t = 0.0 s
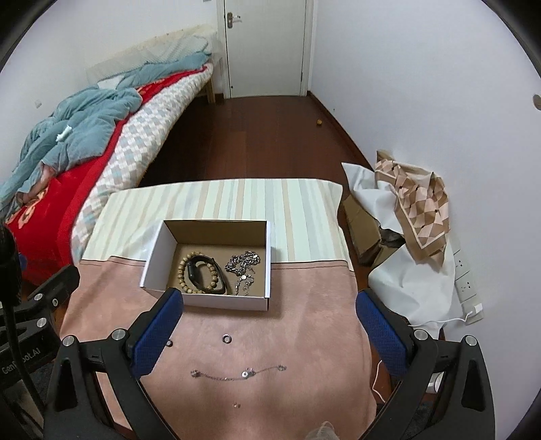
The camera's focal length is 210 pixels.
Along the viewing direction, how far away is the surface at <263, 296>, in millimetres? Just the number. 317
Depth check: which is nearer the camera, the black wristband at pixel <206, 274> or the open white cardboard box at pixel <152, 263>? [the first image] open white cardboard box
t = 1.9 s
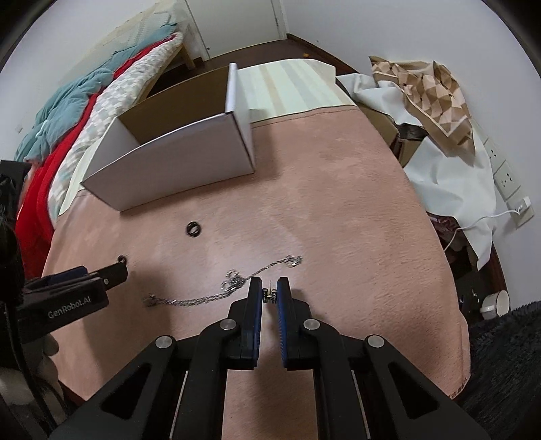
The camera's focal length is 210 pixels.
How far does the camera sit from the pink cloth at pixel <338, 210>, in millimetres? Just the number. 160
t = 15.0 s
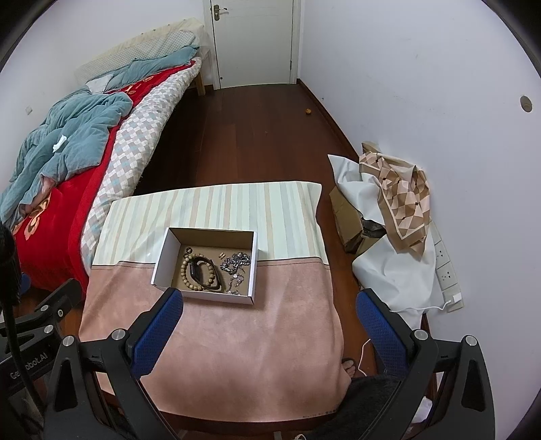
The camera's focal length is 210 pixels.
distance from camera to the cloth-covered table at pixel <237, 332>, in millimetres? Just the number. 350
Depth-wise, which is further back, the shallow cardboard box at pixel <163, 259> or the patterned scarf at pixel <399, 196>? patterned scarf
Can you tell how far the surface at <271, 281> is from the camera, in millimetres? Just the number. 402
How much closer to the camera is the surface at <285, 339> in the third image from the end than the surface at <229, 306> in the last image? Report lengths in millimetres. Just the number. 97
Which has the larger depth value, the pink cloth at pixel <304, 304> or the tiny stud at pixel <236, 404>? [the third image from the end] pink cloth
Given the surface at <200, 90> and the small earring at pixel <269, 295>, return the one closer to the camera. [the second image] small earring at pixel <269, 295>
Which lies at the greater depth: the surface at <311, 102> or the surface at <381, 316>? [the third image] surface at <311, 102>
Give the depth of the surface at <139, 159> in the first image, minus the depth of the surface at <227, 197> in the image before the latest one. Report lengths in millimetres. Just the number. 378
